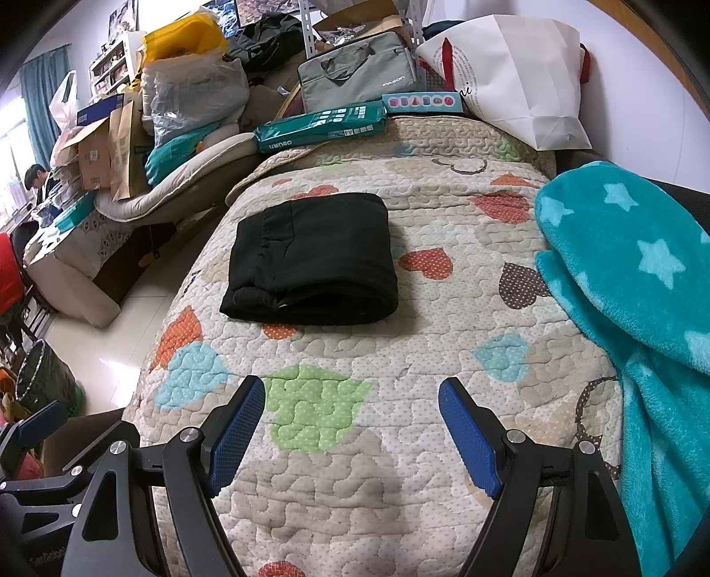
Query: Compared with the grey bag at pixel x=360, y=76, is point x=364, y=368 farther from the camera? Answer yes or no.
Result: No.
Query: From the camera's point of view, is the quilt at pixel x=400, y=355 more than 60 cm away? Answer yes or no.
Result: No.
Query: closest to cam between the green paper pack at pixel x=320, y=129 and point x=193, y=373?
Result: Point x=193, y=373.
